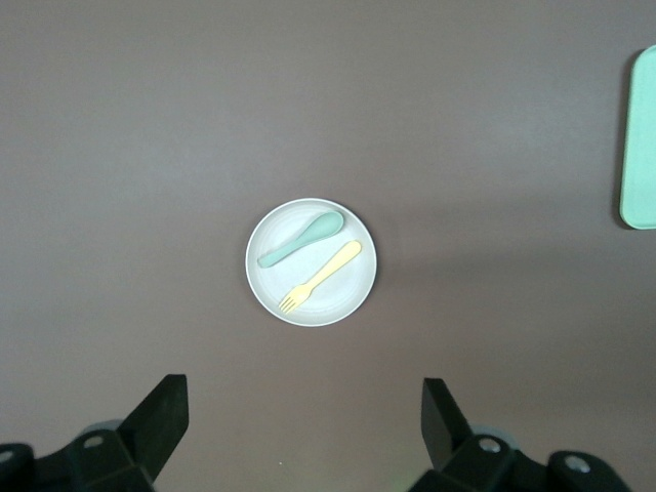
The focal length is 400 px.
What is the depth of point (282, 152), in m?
0.60
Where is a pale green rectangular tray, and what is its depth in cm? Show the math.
Location: (639, 179)
Edges: (638, 57), (638, 228)
Size in the image = 228 - 57 = 171 px
True size ≈ 24.9 cm
Distance from the camera = focal length × true size / size in the image = 400 × 24.9 / 171 = 58.2 cm
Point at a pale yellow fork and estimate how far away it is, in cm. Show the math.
Location: (299, 294)
Edges: (281, 310), (358, 242)
Size in the image = √((358 - 281)² + (310 - 242)²) = 103 px
True size ≈ 16.3 cm
Distance from the camera = focal length × true size / size in the image = 400 × 16.3 / 103 = 63.3 cm
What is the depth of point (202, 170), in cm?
60.4
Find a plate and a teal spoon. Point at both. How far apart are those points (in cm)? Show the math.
Plate: pixel (344, 289), depth ≈ 62.7 cm
Teal spoon: pixel (329, 222), depth ≈ 59.9 cm
Offset across the image ≈ 10.6 cm
Depth offset = 62.7 - 59.9 = 2.8 cm
Total distance = √(offset across the image² + depth offset²) = √(10.6² + 2.8²) = 11.0 cm
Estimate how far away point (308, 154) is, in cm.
60.1
